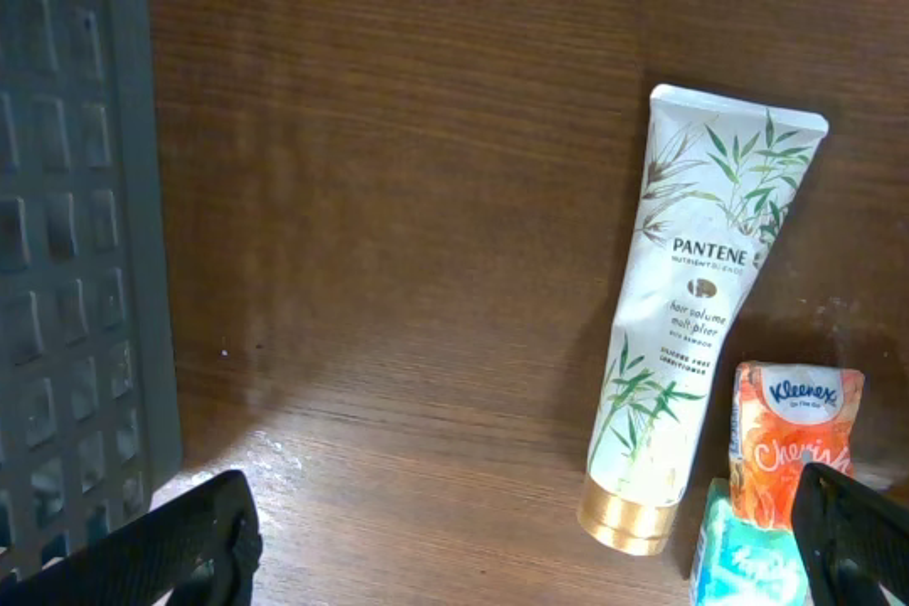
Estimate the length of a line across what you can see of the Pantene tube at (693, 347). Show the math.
True size ≈ 21.3 cm
Opposite edges: (654, 552), (741, 101)
Size in pixels = √((741 - 654)² + (552 - 101)²) = 459 px
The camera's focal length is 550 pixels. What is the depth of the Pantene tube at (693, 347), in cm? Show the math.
Distance = focal length × true size / size in pixels = 550 × 21.3 / 459 = 25.5 cm
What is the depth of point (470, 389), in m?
0.300
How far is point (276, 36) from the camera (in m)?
0.267
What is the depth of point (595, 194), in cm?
26.6
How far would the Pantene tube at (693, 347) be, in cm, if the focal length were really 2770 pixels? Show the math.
Distance = focal length × true size / size in pixels = 2770 × 21.3 / 459 = 128.5 cm
